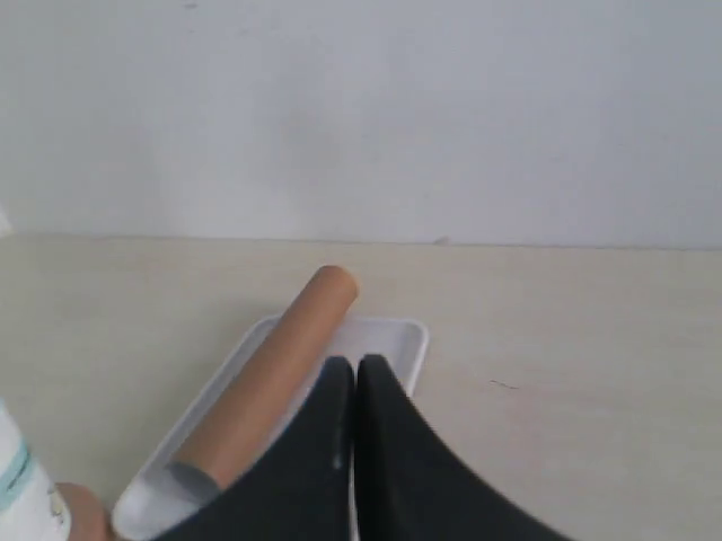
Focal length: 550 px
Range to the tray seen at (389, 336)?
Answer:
about 549 mm
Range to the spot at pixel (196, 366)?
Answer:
about 564 mm
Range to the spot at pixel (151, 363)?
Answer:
about 585 mm
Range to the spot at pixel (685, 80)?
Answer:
about 518 mm
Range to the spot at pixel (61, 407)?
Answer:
about 546 mm
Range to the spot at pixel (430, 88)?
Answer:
about 604 mm
